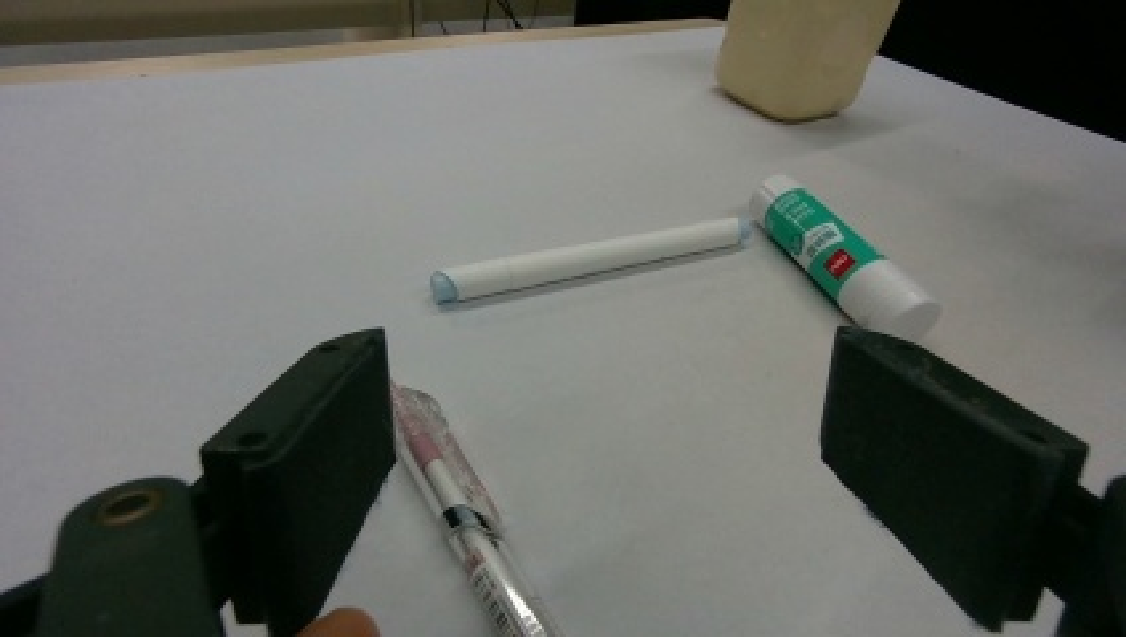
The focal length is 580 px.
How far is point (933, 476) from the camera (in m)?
0.074
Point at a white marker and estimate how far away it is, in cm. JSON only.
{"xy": [503, 274], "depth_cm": 21.7}
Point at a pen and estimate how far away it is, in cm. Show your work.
Location: (455, 495)
Endpoints: (446, 527), (490, 503)
Size in the image = √((490 − 446)² + (527 − 503)²) = 50 px
Actual size ≈ 1.3 cm
Distance = focal length × actual size ÷ size in the image = 580 × 1.3 ÷ 50 = 15.1 cm
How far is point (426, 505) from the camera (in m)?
0.153
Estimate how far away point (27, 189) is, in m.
0.239
